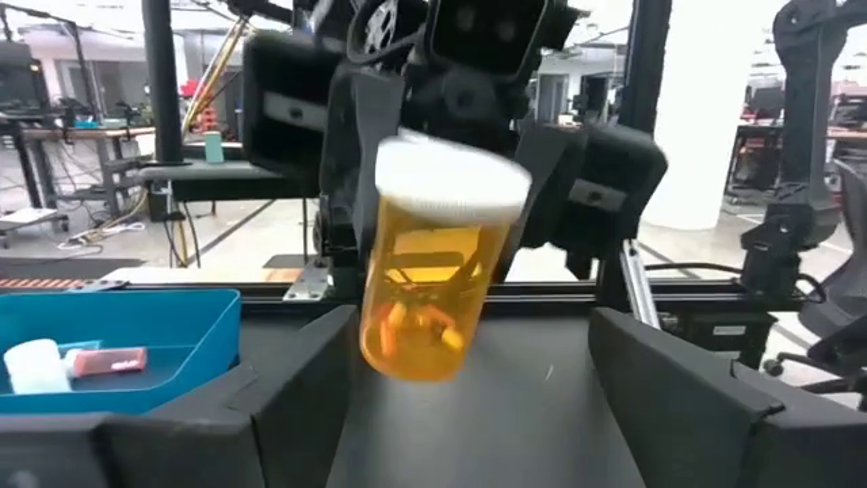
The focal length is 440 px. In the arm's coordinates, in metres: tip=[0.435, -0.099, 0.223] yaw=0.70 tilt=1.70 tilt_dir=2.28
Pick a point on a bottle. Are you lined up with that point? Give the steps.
Bottle: pixel (427, 271)
Where the gripper would land if lowered straight down: below the image
Gap right in the image ≈ -0.013 m
Gap up in the image ≈ 0.015 m
Image right, in the arm's axes = (cos(yaw), sin(yaw)) = (cos(0.70), sin(0.70)) = (0.765, 0.644)
Image up, in the arm's axes = (-sin(yaw), cos(yaw)) = (-0.644, 0.765)
Move = gap right * image right + gap up * image up = -0.013 * (0.765, 0.644) + 0.015 * (-0.644, 0.765) = (-0.020, 0.003) m
Goal = tip + move = (0.435, -0.099) + (-0.020, 0.003) = (0.415, -0.096) m
Distance to move = sqrt((-0.020)^2 + 0.003^2) = 0.02022 m
Lined up (within 0.02 m)? 0.02022 >= 0.02, so no
